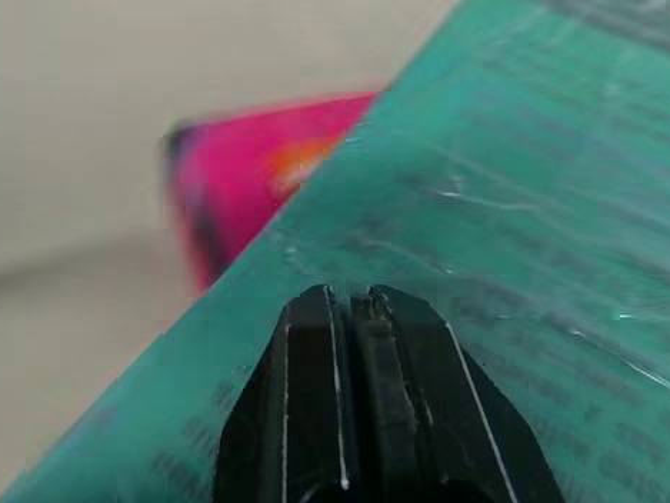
Can you see whether point column 503, row 409 or point column 240, row 327 is farther from the camera?
a. point column 240, row 327
b. point column 503, row 409
a
does the camera sit more than 5.6 inches from point column 279, row 427
a. Yes
b. No
b
Find the depth of point column 290, row 289.
a. 8 inches
b. 4 inches
b
What depth does the camera see point column 556, row 229 at?
a. 1 inch
b. 2 inches
c. 5 inches
c
Camera distance of point column 509, row 42?
a. 5 inches
b. 3 inches
a
the depth at point column 230, row 367?
a. 16 inches
b. 2 inches
c. 8 inches
d. 4 inches
d
In the actual world, point column 509, row 42 is how far from point column 240, row 327?
a. 14 inches
b. 7 inches
c. 4 inches
c
